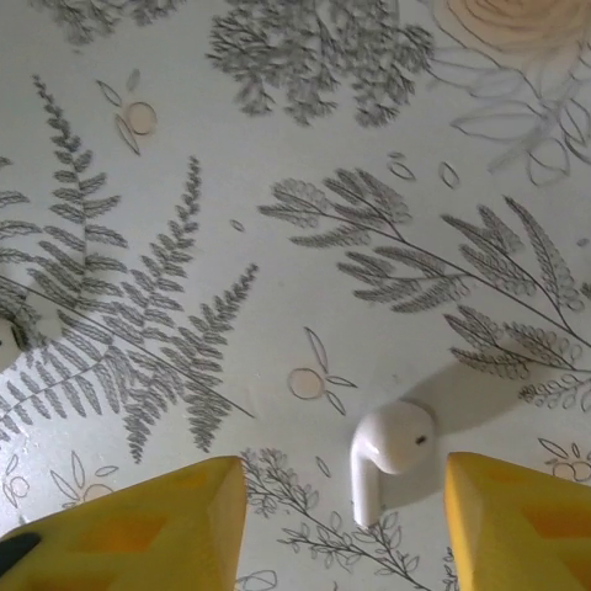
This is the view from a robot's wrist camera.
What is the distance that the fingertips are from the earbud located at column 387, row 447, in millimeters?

18 millimeters.

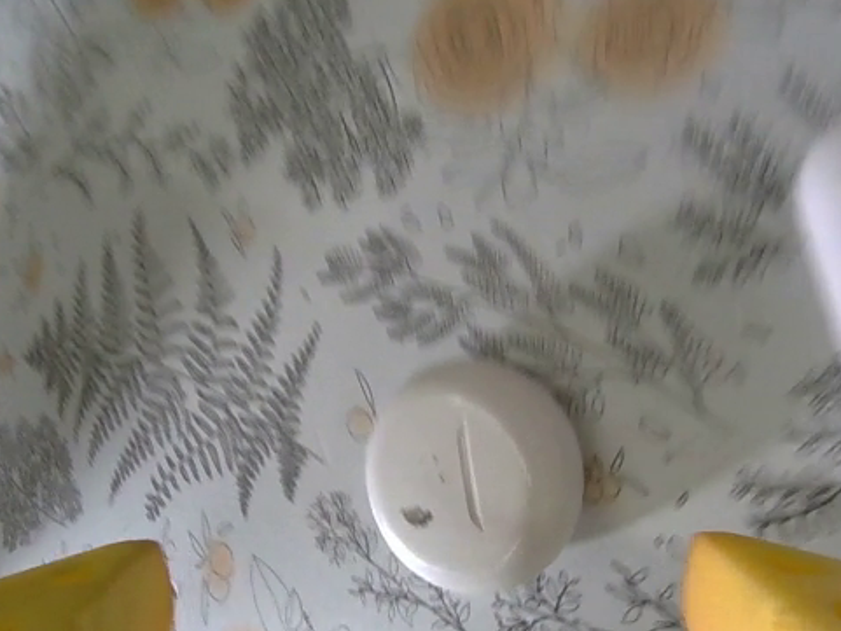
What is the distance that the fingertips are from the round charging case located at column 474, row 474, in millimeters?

47 millimeters.

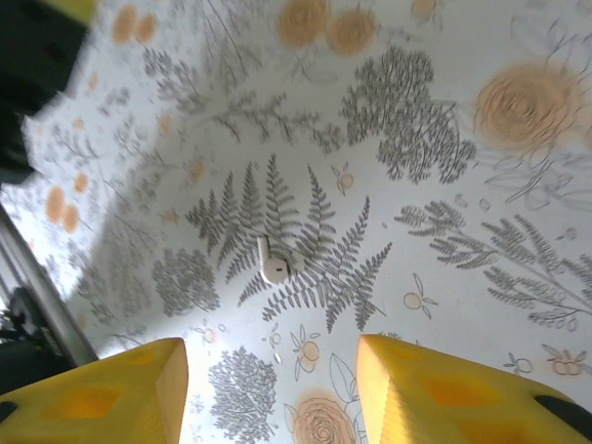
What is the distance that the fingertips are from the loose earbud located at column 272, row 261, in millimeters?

154 millimeters.

